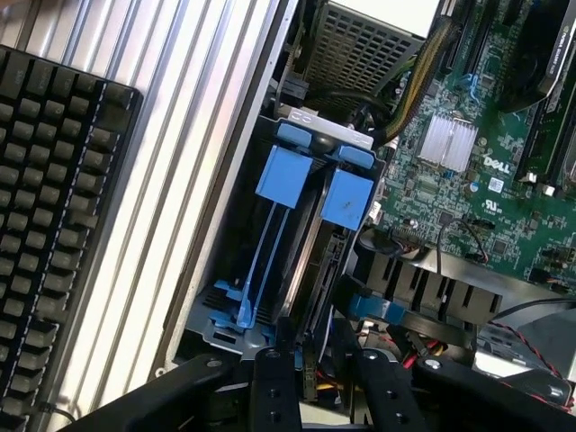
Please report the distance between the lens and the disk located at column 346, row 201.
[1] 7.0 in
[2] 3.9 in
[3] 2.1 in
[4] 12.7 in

[1] 7.0 in

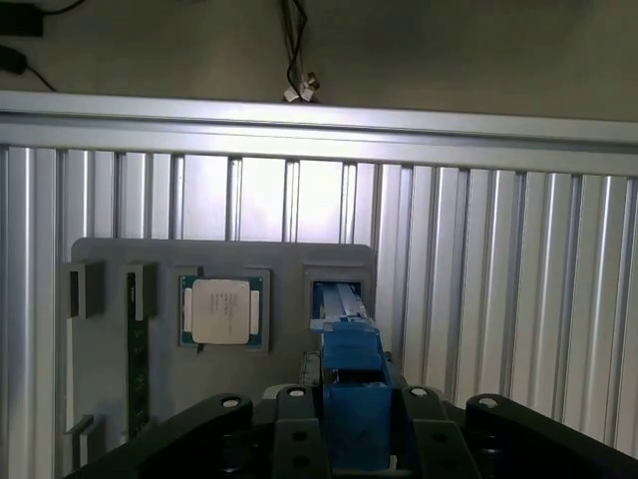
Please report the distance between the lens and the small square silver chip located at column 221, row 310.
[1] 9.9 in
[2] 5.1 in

[1] 9.9 in

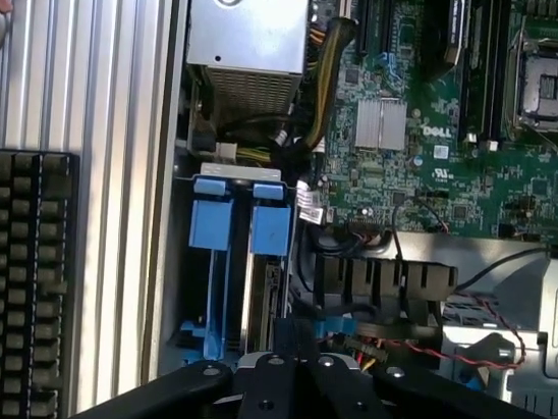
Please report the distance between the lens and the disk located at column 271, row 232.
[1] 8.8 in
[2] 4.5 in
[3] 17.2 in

[1] 8.8 in

